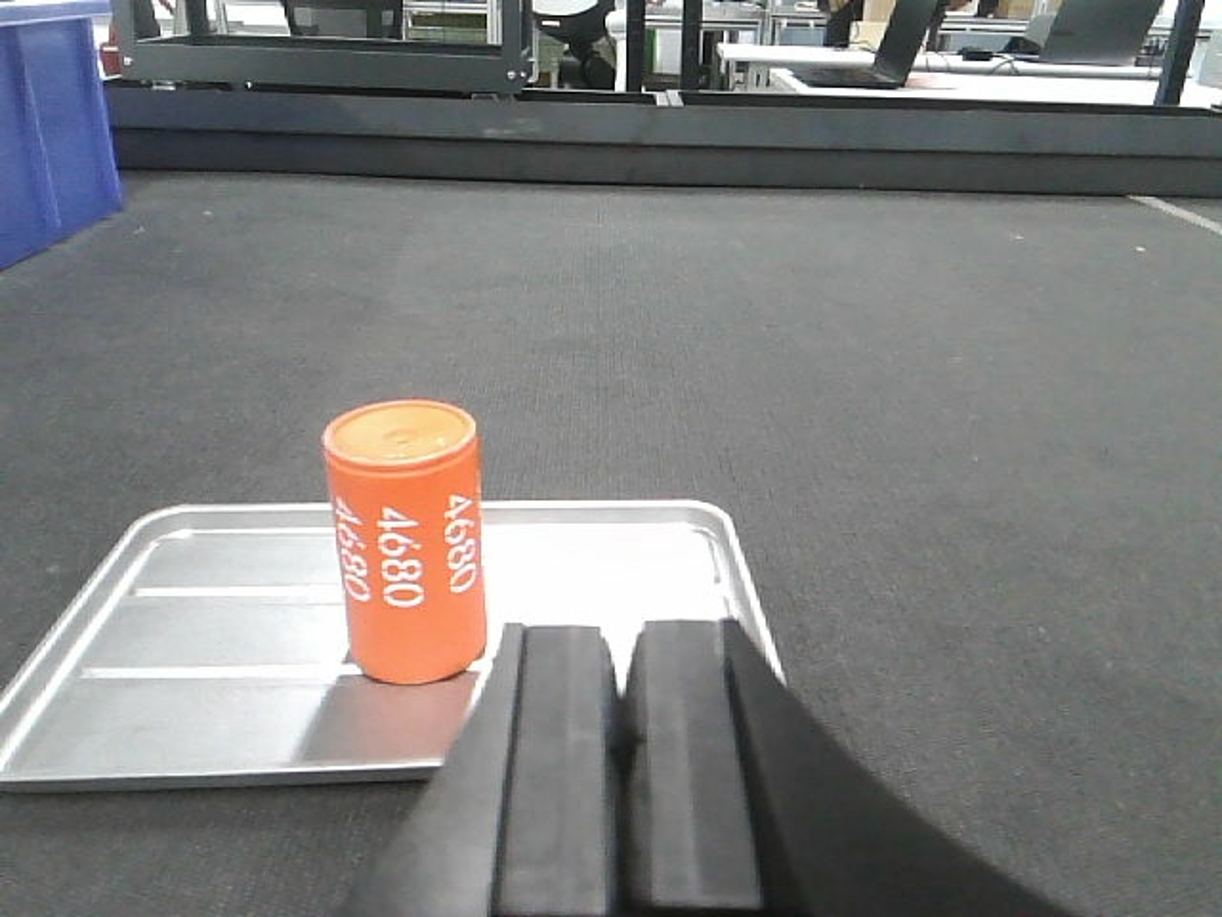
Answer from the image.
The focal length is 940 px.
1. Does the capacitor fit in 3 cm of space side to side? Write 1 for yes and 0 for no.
0
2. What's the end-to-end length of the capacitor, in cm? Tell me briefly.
Roughly 9.1 cm at its longest.
